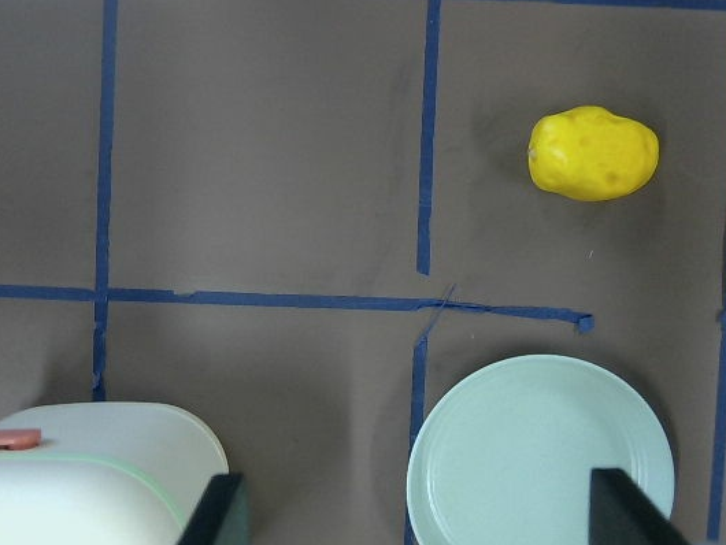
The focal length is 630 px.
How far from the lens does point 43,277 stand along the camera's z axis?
48.7 centimetres

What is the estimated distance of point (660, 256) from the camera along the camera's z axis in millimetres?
485

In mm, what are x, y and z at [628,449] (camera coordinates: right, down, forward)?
(202, 135, 481)

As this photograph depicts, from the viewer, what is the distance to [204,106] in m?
0.478

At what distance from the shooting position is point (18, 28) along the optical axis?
1.553 feet

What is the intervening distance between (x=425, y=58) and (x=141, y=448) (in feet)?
1.102

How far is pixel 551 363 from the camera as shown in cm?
47.2

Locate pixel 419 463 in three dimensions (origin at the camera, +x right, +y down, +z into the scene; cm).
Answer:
(4.3, 14.4, 47.9)

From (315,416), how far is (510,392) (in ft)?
0.492

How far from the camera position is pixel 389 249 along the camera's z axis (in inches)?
19.09

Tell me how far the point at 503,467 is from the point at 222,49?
38.3 cm

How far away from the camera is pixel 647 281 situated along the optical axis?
19.13 inches

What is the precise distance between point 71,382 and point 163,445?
0.128m

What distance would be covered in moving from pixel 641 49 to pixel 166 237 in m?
0.389

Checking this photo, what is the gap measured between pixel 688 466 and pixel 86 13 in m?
0.578

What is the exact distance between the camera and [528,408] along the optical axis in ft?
1.586

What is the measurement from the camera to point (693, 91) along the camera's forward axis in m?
0.476

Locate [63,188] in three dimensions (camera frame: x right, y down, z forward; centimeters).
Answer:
(-22.7, -6.4, 48.2)
